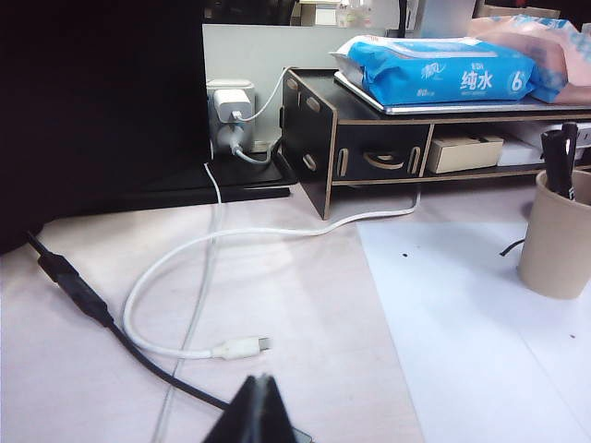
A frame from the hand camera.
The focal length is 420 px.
In the gripper's forward direction, the gap from the tips to the cup measures 22.6 cm.
Distance from the fingertips to the paper sheet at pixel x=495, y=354: 26.1 cm.
The lateral move that lines the hand up with the cup is 21.5 cm to the right.
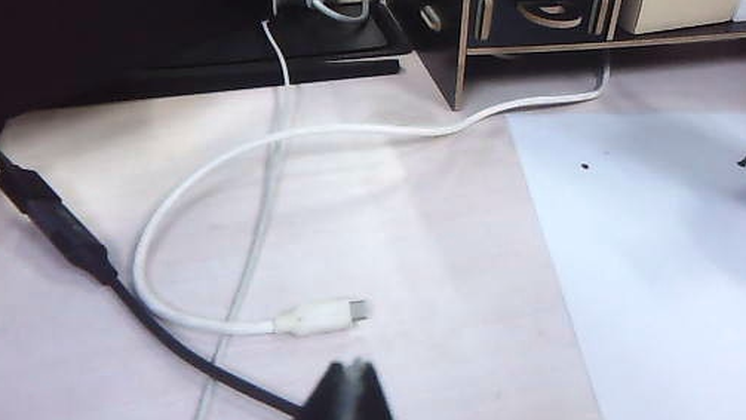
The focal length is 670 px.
In the gripper's forward direction, the gap from the tips to the paper sheet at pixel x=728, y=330 measures 15.4 cm.
The lateral move that lines the hand up with the paper sheet is 14.5 cm to the right.
